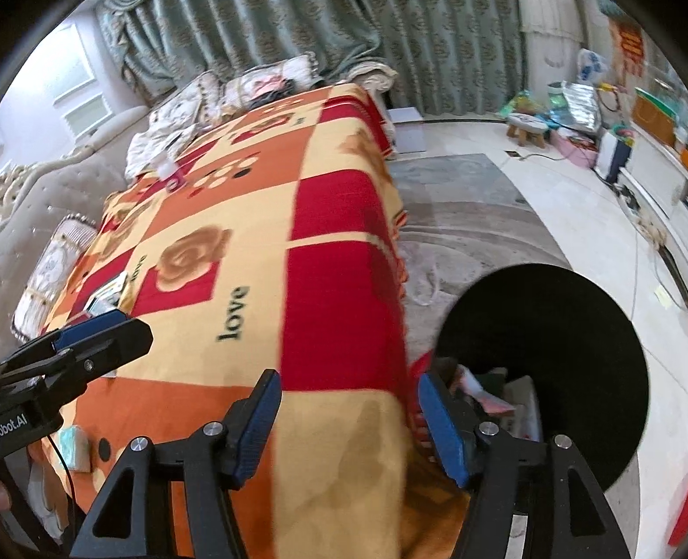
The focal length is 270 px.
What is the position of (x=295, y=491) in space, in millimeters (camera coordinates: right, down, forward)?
(-30, 124, 121)

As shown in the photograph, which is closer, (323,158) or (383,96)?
(323,158)

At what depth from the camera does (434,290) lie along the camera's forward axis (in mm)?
757

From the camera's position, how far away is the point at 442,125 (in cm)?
155.8

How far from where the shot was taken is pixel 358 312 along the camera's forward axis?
19.6 centimetres

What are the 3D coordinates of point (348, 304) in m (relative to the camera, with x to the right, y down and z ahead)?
(0.003, 0.019, 0.201)

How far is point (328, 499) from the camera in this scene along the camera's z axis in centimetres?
11.6

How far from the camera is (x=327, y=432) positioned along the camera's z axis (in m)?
0.14

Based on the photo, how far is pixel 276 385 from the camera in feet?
0.34

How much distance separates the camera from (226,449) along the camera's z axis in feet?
0.21

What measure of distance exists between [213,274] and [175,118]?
188.1 cm

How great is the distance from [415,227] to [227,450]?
3.119ft

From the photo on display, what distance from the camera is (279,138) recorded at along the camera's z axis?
499 mm

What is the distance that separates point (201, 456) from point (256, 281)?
192mm

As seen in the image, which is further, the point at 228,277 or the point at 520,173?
the point at 520,173

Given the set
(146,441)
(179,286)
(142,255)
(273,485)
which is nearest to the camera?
(146,441)

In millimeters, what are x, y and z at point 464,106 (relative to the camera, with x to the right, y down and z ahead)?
(918, -1368, 1628)

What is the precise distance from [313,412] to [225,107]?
1720mm

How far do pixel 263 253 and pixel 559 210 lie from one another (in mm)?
1197

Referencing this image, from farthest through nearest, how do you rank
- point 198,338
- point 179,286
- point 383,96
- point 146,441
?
point 383,96 → point 179,286 → point 198,338 → point 146,441

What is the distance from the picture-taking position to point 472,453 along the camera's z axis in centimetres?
6.1

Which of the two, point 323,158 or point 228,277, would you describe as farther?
point 323,158

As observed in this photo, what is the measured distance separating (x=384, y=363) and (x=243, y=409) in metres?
0.11
